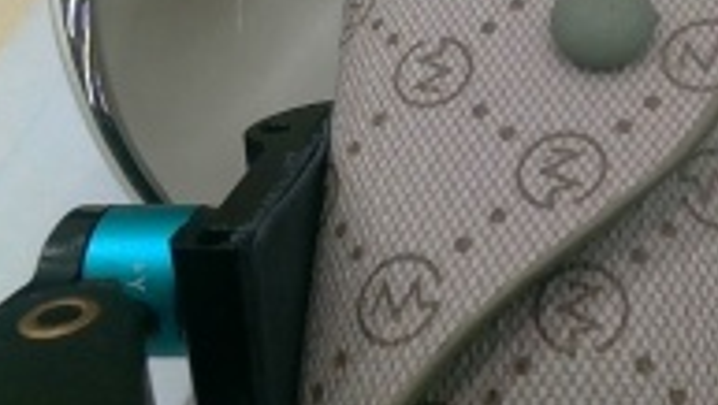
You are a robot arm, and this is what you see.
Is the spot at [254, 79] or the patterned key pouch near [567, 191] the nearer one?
the patterned key pouch near [567, 191]
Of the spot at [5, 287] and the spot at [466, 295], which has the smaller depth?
the spot at [466, 295]
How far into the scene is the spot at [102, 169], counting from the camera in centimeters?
23.9cm
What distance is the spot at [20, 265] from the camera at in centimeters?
24.3cm
